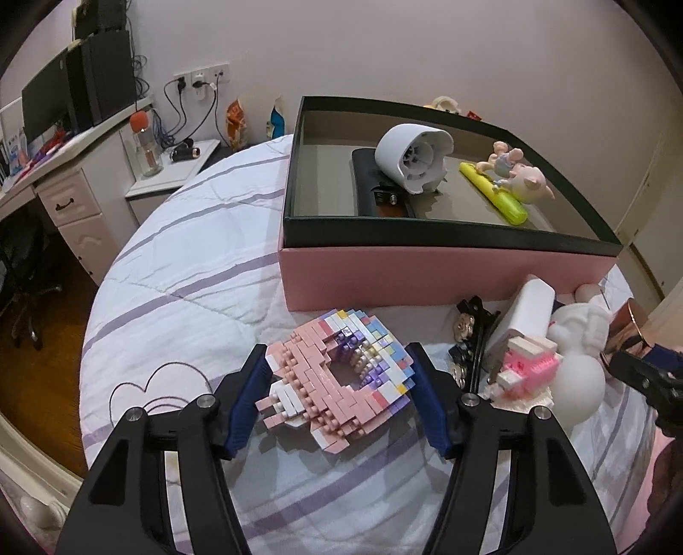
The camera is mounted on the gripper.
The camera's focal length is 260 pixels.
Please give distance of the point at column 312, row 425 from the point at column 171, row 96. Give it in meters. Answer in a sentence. The 3D distance between the point at column 312, row 425 and the point at column 171, row 96 comes to 1.262 m.
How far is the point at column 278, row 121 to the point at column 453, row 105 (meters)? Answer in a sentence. The segment joining the point at column 278, row 121 and the point at column 453, row 105 has a length of 0.646 m.
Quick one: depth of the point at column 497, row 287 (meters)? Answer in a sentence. The distance between the lens and the point at column 497, row 287 is 0.137 m.
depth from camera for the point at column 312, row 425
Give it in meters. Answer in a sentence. The point at column 312, row 425 has a depth from the camera of 0.083 m.
